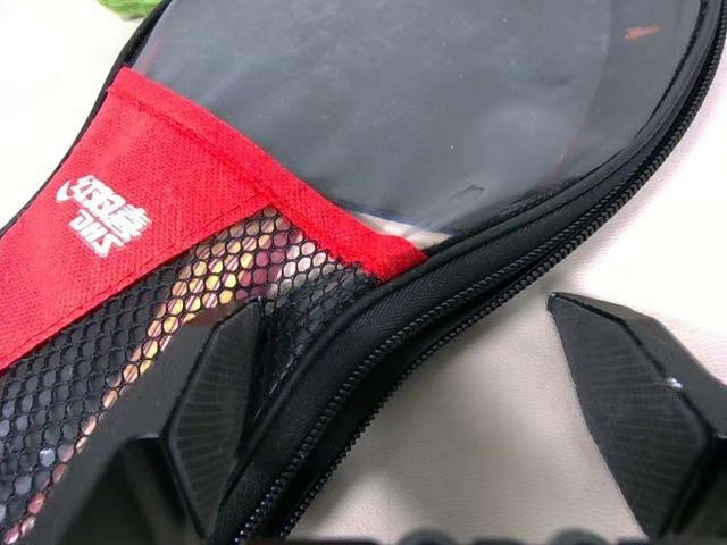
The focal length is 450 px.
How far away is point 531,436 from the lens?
0.096 m

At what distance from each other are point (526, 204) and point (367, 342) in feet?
0.151

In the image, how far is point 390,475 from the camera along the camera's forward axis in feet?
0.327

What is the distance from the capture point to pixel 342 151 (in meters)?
0.121

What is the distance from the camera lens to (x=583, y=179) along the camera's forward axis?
99mm

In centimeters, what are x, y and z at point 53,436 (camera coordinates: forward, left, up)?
(10.0, 6.8, -3.7)

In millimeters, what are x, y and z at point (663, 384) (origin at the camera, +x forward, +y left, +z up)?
(67, -46, -17)

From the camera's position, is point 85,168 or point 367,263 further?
point 85,168

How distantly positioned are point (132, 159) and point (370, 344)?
97mm

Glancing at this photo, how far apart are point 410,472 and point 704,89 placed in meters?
0.117

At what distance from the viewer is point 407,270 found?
9.4 centimetres

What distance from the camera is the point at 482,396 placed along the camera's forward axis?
0.102 metres

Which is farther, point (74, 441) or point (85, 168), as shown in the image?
point (85, 168)

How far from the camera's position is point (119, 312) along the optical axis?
0.110 meters

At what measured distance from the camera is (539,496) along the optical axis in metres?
0.091

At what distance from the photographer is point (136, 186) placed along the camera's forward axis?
129 millimetres

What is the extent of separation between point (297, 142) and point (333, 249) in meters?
0.038

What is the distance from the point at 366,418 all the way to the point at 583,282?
0.191 feet

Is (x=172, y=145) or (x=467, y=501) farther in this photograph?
(x=172, y=145)

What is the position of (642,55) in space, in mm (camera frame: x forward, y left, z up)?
(111, -72, 55)

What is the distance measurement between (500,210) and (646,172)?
37mm
